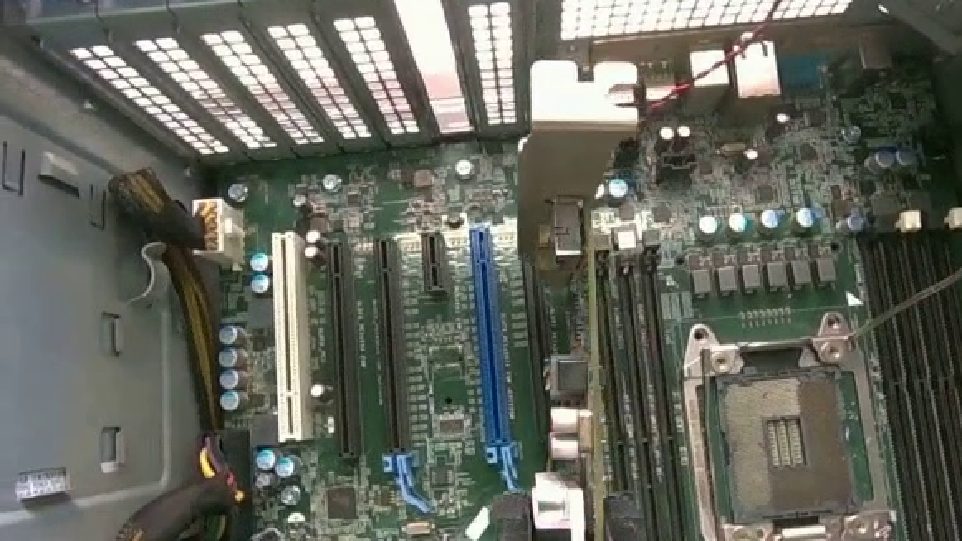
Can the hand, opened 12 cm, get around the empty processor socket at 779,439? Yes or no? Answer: yes
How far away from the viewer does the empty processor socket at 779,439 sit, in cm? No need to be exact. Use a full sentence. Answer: The z-distance from the camera to the empty processor socket at 779,439 is 26 cm.
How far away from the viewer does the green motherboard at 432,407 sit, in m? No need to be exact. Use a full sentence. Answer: Seen from the camera, the green motherboard at 432,407 lies at a depth of 0.27 m.
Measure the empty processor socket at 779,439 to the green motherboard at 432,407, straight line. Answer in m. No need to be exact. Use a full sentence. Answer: From the empty processor socket at 779,439 to the green motherboard at 432,407 it is 0.14 m.
